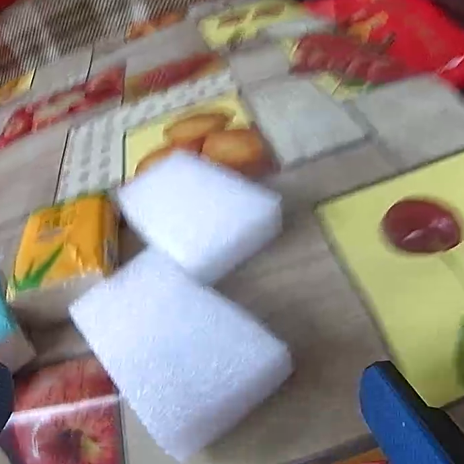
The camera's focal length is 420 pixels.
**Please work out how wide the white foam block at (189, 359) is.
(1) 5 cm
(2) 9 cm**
(1)

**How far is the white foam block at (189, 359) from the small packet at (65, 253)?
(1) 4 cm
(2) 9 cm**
(2)

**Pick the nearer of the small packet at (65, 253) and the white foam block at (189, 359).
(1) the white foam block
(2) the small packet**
(1)

